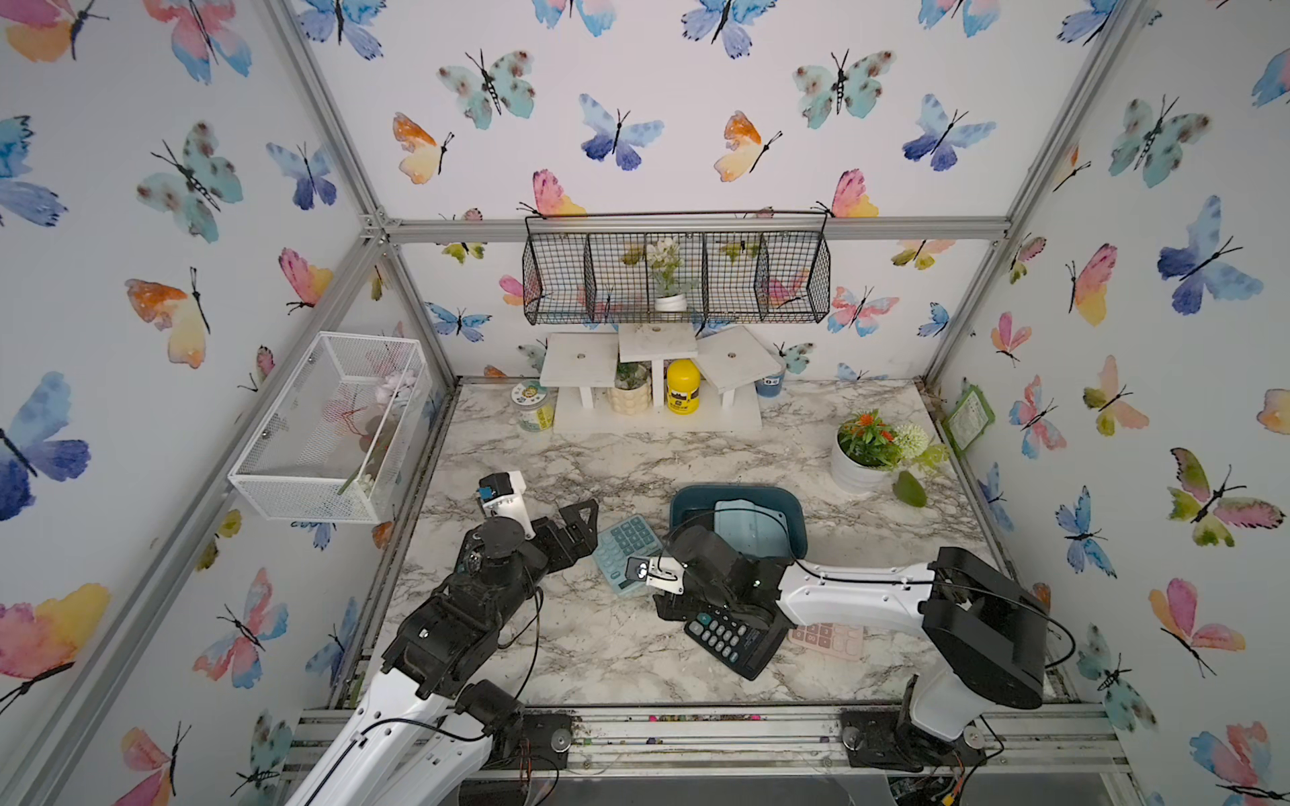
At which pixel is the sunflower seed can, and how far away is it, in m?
(537, 404), 1.080 m
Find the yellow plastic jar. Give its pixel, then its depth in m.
(682, 375), 1.077 m
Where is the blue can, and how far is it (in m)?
(770, 387), 1.174 m
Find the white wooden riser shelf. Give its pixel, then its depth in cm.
(674, 379), 108.7 cm
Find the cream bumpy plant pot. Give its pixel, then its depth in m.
(632, 387), 1.130 m
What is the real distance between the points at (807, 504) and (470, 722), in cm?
68.8
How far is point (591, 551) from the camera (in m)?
0.640
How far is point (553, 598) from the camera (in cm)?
89.6
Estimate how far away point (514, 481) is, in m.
0.643
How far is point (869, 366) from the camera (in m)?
1.229
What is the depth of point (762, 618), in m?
0.615
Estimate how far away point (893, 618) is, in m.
0.496
